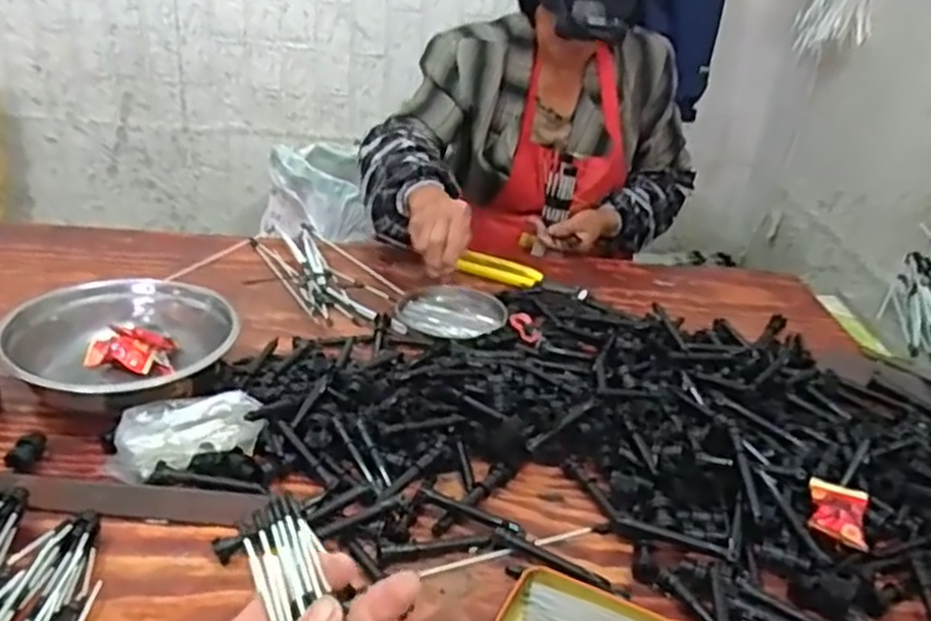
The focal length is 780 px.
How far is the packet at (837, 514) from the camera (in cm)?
64.6
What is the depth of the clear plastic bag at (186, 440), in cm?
67.8
